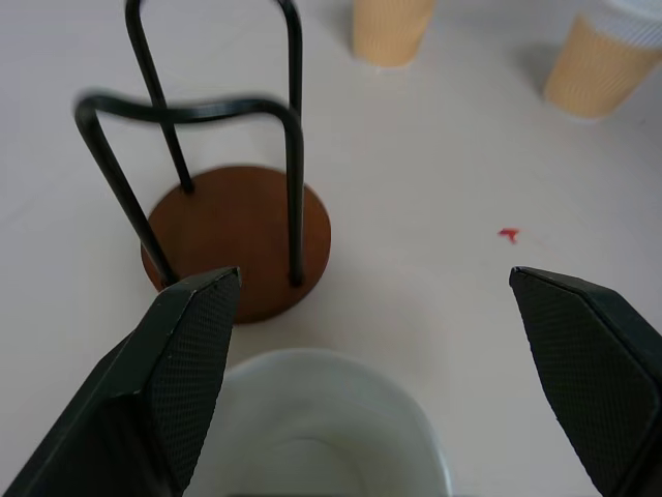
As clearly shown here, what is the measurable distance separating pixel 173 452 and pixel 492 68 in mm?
375

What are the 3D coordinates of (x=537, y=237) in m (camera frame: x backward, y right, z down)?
(-0.250, 0.127, -0.008)

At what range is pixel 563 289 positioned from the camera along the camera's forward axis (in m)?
0.081

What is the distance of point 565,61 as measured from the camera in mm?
298

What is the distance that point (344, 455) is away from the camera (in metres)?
0.179

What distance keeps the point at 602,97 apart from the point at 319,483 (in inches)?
12.58

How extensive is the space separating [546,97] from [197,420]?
1.164 ft

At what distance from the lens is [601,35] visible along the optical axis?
0.881 ft

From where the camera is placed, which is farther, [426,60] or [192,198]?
[426,60]

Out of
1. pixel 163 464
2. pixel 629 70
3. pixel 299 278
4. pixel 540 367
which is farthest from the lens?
pixel 629 70

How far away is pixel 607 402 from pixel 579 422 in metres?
0.010

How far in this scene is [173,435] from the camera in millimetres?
65

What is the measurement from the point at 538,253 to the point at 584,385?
189 millimetres

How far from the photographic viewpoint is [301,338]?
207mm

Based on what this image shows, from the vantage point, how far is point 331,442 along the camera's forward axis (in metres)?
0.182

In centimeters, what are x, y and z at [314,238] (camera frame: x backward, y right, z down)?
(-23.2, -0.9, -0.7)

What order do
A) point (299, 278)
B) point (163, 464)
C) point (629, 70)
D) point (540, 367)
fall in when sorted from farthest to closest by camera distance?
point (629, 70) → point (299, 278) → point (540, 367) → point (163, 464)

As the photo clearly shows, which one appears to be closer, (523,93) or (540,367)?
(540,367)

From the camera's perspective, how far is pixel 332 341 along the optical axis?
20.7 cm

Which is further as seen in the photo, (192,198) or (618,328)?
(192,198)

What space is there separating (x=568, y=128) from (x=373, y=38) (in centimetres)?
16.6

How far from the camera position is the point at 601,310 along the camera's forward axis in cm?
7.1

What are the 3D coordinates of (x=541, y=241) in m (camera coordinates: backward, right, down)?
(-0.249, 0.129, -0.005)
